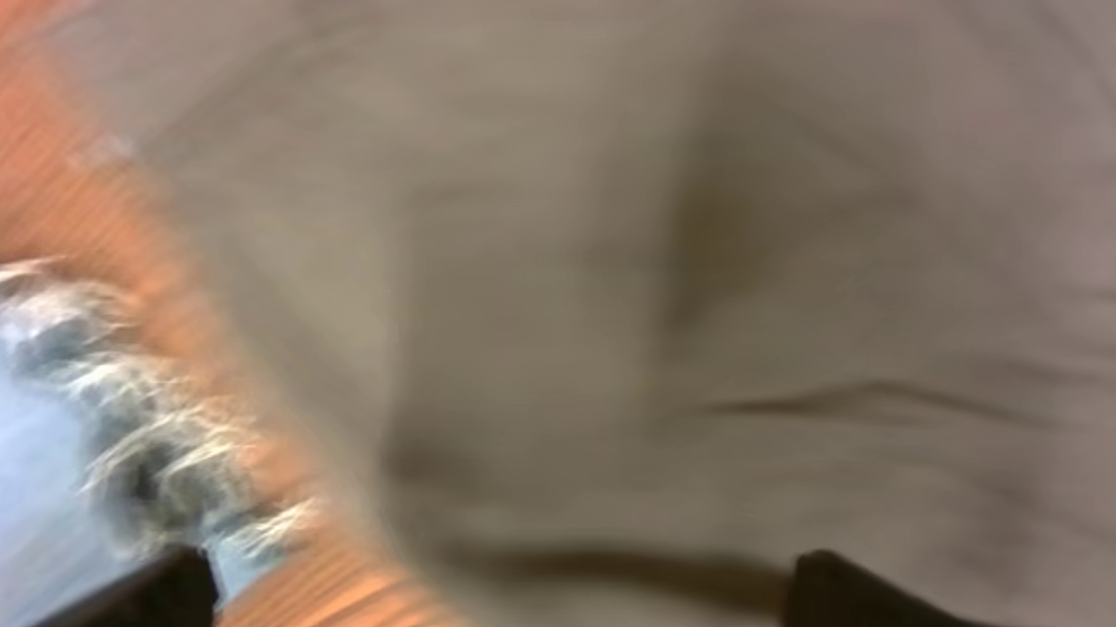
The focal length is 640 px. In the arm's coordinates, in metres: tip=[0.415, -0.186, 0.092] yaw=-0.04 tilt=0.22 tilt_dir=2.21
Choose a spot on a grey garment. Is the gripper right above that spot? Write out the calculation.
Grey garment: at (677, 254)
Going straight down, the gripper lands at: (546, 390)
Offset right in the image: about 0.033 m
Offset up in the image: about 0.040 m
Image right, in the arm's axes = (cos(yaw), sin(yaw)) = (cos(-0.04), sin(-0.04)) = (0.999, -0.040)
Image up, in the arm's axes = (-sin(yaw), cos(yaw)) = (0.040, 0.999)
Move = offset right * image right + offset up * image up = 0.033 * (0.999, -0.040) + 0.040 * (0.040, 0.999) = (0.035, 0.039) m
Target = tip + move = (0.415, -0.186) + (0.035, 0.039) = (0.450, -0.147) m
Distance to move = sqrt(0.035^2 + 0.039^2) = 0.052 m
Lined up (within 0.02 m)? 0.052 >= 0.02, so no
